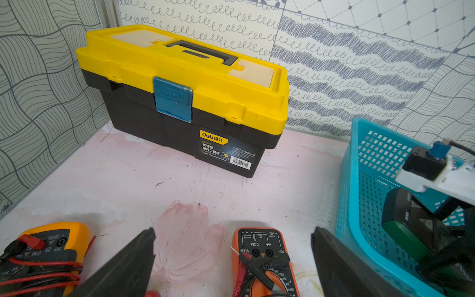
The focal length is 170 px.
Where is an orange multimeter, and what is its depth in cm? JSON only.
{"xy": [259, 241], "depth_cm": 23.4}
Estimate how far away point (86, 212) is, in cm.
25.1
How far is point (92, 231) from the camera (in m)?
0.236
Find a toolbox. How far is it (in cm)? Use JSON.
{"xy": [192, 96], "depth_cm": 25.2}
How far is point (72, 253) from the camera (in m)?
0.183
